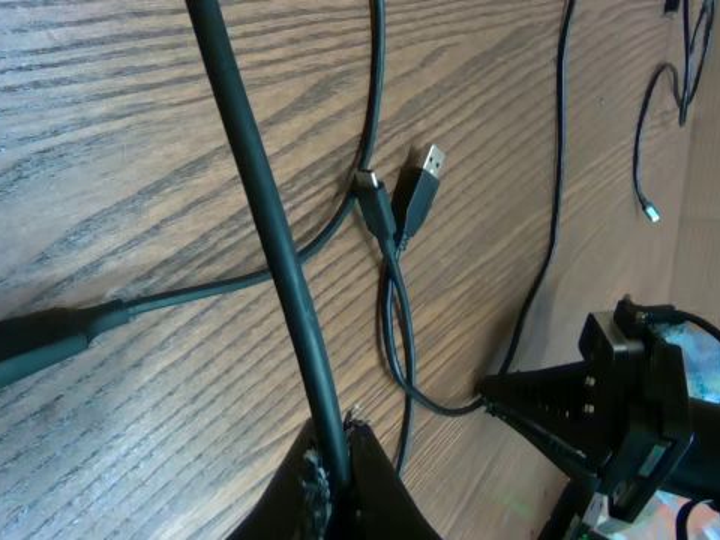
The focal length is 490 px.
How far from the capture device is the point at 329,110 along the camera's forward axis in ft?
0.59

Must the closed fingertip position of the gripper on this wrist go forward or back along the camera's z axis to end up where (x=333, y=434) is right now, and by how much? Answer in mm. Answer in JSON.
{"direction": "back", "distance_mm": 21}

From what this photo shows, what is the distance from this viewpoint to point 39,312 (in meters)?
0.12

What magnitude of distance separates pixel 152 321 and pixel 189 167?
0.05 meters

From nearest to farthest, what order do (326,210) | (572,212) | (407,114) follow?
(326,210) < (407,114) < (572,212)

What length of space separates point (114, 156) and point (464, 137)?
7.07 inches

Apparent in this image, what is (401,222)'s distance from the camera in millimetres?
216

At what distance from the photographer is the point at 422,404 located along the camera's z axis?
26.5 centimetres

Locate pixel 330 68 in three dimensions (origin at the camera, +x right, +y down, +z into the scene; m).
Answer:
(-0.011, -0.073, 0.176)

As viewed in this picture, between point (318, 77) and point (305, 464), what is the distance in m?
0.14

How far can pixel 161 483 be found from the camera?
5.98 inches

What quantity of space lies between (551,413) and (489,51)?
0.21 meters

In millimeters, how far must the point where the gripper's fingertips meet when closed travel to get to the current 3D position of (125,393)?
76

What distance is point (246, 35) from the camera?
14.7 cm

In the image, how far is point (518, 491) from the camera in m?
0.43

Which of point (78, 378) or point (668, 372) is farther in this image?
point (668, 372)

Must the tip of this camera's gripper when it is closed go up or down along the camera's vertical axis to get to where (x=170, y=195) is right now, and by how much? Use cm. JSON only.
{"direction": "up", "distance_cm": 5.5}

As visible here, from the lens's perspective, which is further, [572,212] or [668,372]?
[572,212]

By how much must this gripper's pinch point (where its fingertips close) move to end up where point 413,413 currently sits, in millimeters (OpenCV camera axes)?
(32, 42, 165)

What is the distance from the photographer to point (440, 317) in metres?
0.27

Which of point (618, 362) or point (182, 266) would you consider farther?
point (618, 362)

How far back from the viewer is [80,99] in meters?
0.12

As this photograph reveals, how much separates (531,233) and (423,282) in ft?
0.45

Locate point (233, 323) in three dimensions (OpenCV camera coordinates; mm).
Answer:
(-43, 18, 163)

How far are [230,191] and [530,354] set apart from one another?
1.008 feet

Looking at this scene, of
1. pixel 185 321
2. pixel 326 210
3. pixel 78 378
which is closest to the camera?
pixel 78 378

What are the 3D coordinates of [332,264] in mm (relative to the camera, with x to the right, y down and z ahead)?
(-11, -2, 195)
